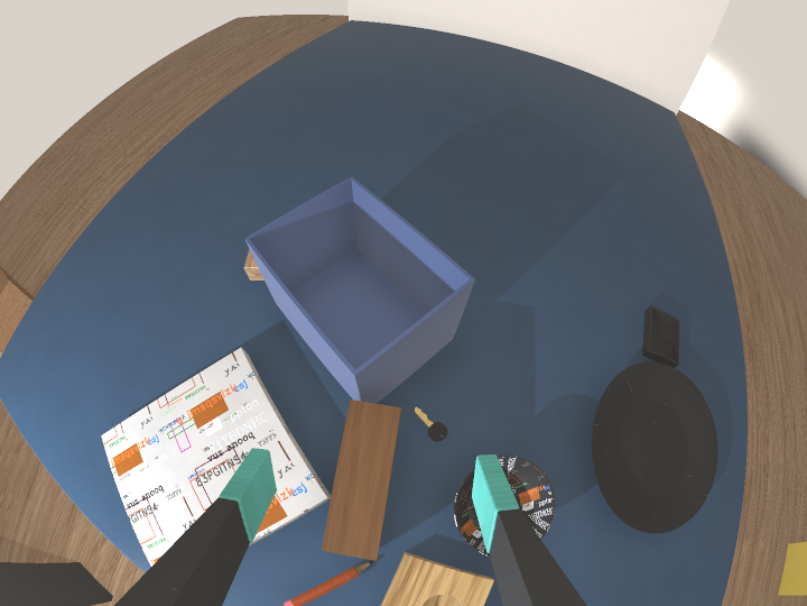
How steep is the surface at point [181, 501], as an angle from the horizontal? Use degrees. 0
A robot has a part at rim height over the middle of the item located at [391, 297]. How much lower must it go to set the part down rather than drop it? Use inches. 4.5
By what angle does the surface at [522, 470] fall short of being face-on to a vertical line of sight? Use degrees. 65
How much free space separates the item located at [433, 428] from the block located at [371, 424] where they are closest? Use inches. 0.8
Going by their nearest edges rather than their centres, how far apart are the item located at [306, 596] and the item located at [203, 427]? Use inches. 2.6
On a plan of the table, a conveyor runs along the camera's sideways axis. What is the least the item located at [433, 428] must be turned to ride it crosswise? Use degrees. 45
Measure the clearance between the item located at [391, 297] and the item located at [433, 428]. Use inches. 1.2
